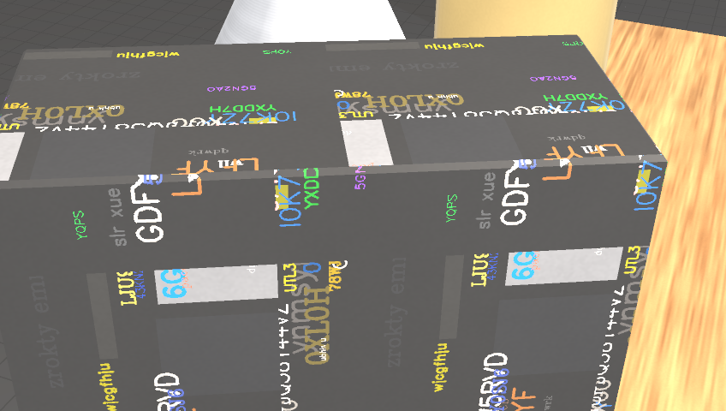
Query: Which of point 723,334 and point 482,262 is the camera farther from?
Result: point 723,334
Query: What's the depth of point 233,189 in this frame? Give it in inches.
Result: around 5.5 inches
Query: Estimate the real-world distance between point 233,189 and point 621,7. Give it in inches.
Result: around 94.8 inches
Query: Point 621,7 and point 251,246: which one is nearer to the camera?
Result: point 251,246
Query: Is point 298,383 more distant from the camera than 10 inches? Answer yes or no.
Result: no
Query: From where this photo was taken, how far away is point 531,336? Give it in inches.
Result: around 6.3 inches
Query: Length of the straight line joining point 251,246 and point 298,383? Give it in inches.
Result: around 1.1 inches
